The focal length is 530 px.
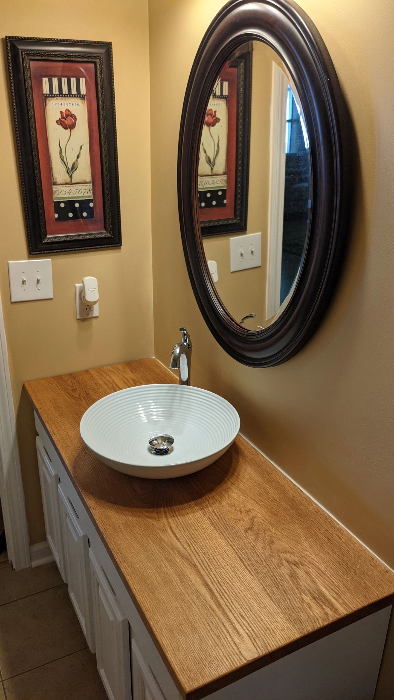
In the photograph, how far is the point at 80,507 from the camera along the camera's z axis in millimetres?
1418

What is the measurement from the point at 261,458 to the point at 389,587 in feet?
1.54

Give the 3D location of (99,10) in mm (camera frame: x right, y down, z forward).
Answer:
(-291, -1017, 1601)

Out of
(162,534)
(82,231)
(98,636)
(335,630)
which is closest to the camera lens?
(335,630)

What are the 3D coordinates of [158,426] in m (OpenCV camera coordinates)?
(-0.11, 0.21, 1.49)

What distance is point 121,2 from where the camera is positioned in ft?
5.33

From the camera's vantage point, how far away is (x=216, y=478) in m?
1.31

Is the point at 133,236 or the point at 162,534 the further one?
the point at 133,236

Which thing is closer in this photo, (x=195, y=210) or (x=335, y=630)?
(x=335, y=630)

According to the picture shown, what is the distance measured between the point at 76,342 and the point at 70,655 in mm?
1041

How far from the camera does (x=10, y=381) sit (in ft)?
5.94

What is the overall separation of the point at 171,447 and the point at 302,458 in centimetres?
35

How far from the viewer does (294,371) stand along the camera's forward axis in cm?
122

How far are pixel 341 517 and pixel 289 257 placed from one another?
572 millimetres

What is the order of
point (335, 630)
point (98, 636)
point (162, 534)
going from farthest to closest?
point (98, 636) > point (162, 534) > point (335, 630)

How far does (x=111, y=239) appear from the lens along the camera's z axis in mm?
1818

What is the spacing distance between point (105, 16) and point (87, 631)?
1841 millimetres

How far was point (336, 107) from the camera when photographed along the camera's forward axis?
3.12 feet

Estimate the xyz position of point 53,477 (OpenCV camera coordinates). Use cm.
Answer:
(-46, 41, 171)

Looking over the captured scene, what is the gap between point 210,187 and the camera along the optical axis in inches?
56.5

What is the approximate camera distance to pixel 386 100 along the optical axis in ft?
2.89

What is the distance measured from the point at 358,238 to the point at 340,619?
684mm

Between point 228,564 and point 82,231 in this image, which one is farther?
point 82,231
